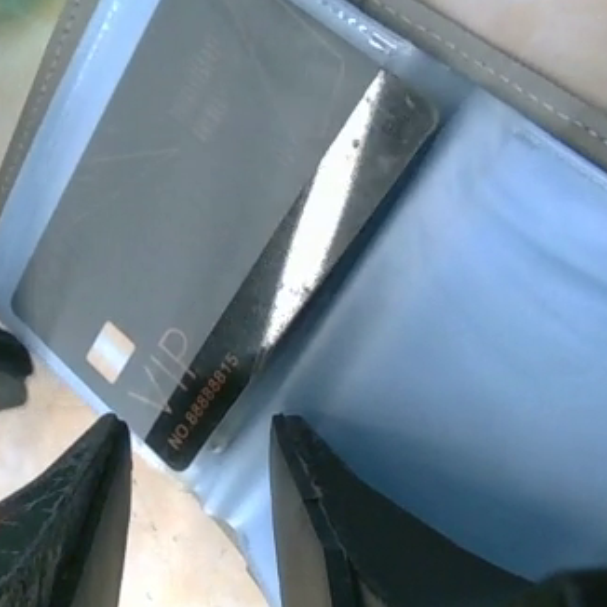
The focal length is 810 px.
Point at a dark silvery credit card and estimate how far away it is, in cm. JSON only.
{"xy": [261, 134], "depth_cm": 14.0}
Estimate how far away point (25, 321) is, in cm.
17.6
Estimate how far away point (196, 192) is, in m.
0.148
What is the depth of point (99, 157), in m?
0.160
